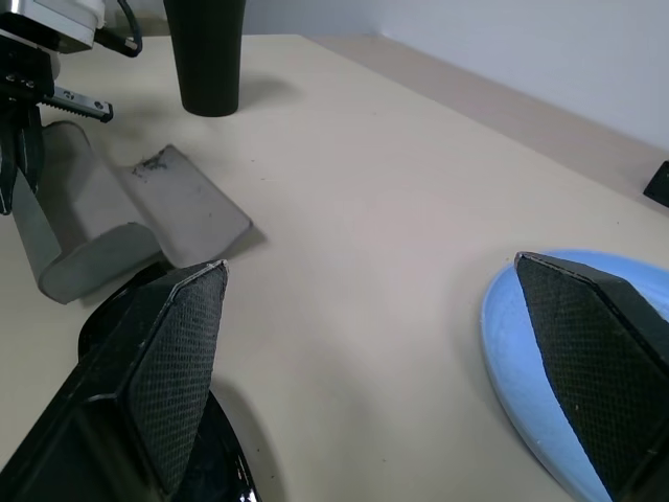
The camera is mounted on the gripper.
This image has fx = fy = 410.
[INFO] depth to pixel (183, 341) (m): 0.073
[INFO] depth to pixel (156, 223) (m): 0.285
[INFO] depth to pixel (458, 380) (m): 0.215
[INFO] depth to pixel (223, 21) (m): 0.395
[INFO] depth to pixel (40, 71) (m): 0.258
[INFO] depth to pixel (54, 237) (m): 0.210
